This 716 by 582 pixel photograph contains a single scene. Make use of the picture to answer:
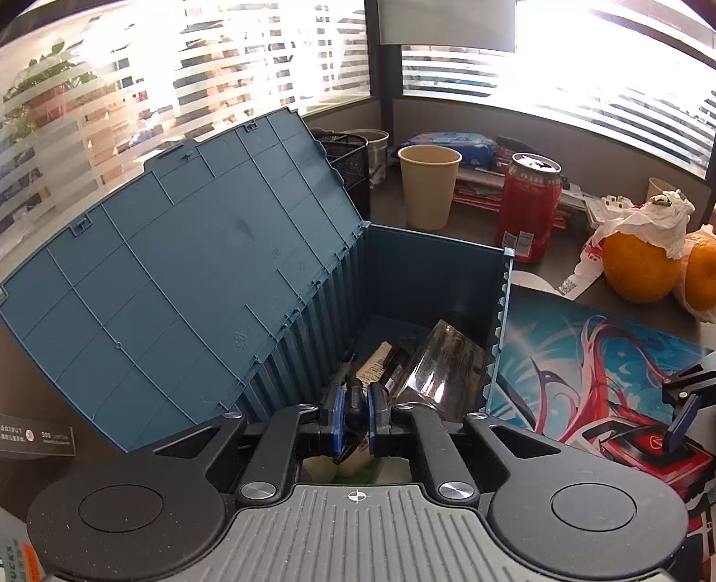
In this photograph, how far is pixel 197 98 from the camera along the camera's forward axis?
28.7cm

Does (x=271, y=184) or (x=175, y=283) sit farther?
(x=271, y=184)

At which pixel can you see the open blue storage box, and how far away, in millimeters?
(430, 264), 239 millimeters

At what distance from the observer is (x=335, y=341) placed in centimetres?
23.5

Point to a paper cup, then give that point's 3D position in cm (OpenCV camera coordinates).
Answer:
[428, 185], at (8.1, -12.3, 37.4)

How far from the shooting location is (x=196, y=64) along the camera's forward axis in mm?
266

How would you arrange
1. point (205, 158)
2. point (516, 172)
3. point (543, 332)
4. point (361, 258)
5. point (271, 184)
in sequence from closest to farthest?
1. point (205, 158)
2. point (271, 184)
3. point (361, 258)
4. point (543, 332)
5. point (516, 172)

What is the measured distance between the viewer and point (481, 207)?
1.489ft

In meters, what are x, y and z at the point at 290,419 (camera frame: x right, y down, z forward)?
(-0.020, 0.037, 0.093)

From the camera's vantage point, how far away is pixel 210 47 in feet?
0.883

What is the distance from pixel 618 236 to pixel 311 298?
1.021 ft

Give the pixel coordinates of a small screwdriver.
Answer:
(356, 400)

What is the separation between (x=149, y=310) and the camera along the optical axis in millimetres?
118

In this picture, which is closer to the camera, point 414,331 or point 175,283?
point 175,283

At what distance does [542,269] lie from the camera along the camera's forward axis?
343mm

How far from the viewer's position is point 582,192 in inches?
17.88

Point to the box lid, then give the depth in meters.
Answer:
(177, 269), 0.132 meters

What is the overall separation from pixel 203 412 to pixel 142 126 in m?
0.280

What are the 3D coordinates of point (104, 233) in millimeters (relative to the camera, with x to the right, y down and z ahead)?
(-101, -25, 106)

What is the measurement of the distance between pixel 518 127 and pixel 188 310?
0.560 metres

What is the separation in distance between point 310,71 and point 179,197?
1.257ft

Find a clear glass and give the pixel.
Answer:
(442, 364)

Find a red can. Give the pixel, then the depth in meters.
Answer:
[530,206], 0.307 meters
